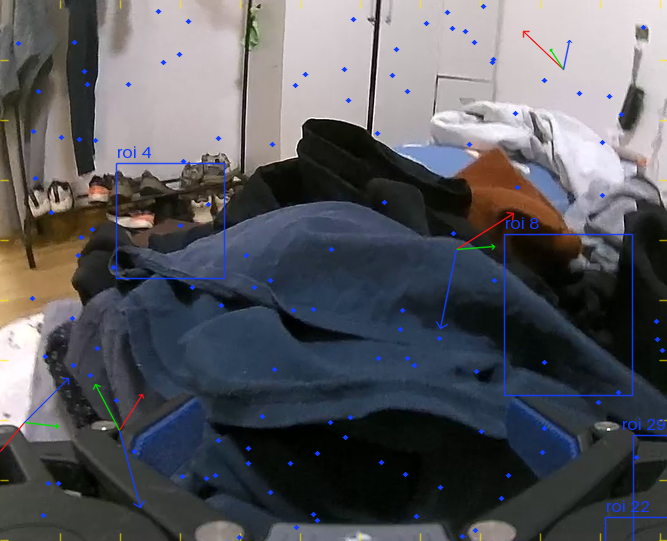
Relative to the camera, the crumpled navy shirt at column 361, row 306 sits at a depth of 0.225 metres.
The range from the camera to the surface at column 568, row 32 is 1.738 metres.
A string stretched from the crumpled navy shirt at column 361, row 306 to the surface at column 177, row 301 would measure 0.104 metres.
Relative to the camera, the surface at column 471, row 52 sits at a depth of 2.071 metres.
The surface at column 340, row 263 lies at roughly 0.238 metres from the camera.
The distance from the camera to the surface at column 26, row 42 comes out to 1.277 metres.
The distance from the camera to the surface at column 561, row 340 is 0.227 metres.
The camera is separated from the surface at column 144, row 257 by 0.279 metres.
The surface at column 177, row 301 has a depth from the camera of 0.249 metres.
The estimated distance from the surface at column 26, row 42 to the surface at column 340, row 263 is 1.760 metres.
